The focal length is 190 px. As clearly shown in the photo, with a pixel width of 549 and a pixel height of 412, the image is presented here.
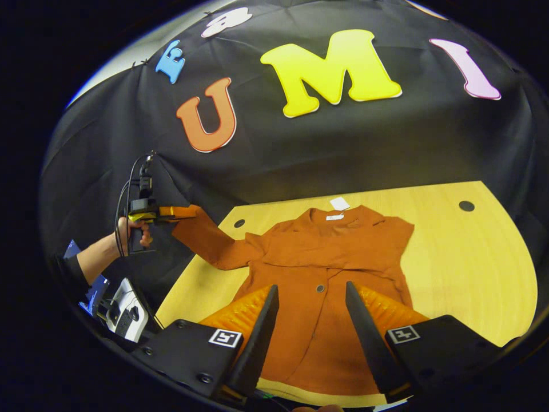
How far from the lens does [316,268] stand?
42.8 centimetres

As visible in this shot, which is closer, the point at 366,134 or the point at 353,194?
the point at 366,134

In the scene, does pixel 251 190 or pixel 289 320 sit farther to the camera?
pixel 251 190

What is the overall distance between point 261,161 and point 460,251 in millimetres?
717

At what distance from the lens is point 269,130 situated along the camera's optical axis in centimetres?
58.0

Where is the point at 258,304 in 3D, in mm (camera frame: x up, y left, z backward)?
(-79, 15, -114)

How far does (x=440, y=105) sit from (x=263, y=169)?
2.254 feet

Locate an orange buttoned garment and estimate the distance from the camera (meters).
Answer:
(337, 257), 0.407 meters

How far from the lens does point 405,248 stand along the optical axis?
35.7 centimetres

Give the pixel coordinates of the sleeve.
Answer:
[206, 237]

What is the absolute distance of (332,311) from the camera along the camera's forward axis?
0.31 m

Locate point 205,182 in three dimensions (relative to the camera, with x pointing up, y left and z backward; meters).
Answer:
(0.131, 0.351, -0.878)

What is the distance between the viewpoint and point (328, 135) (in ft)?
1.71

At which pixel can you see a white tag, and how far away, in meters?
(338, 203), 0.629 meters

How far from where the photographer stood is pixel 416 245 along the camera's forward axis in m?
0.34

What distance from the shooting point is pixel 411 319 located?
66 millimetres

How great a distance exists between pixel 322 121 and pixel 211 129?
432mm

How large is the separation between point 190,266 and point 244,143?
60.2 centimetres

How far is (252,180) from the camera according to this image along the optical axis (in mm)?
764

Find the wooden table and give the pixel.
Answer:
(469, 269)

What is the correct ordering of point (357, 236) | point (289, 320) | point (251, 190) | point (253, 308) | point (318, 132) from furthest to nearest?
point (251, 190), point (318, 132), point (357, 236), point (289, 320), point (253, 308)
